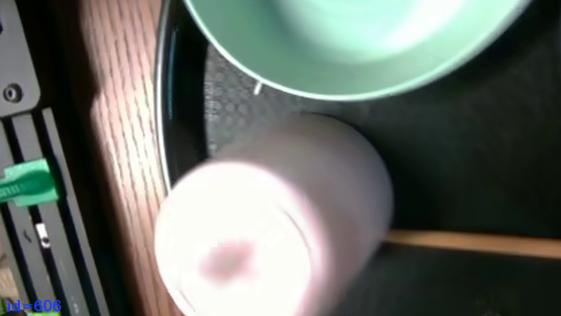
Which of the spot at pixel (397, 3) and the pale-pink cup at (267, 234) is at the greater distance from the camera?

The spot at pixel (397, 3), it's more distant.

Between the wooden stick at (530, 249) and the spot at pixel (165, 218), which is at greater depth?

The wooden stick at (530, 249) lies farther out.

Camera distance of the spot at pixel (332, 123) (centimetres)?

Somewhere near 18.8 cm.

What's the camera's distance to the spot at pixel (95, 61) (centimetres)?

About 21.9 cm.

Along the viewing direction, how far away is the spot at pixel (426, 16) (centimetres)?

Depth: 17.8 cm.

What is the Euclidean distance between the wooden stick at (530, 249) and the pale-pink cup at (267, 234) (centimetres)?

Around 12.8 cm, point to point.

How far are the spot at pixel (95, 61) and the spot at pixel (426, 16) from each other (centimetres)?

Around 15.6 cm, point to point.

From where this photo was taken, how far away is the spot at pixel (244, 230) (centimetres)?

12.1 cm from the camera.

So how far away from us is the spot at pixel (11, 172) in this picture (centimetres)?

21.8 cm or so.

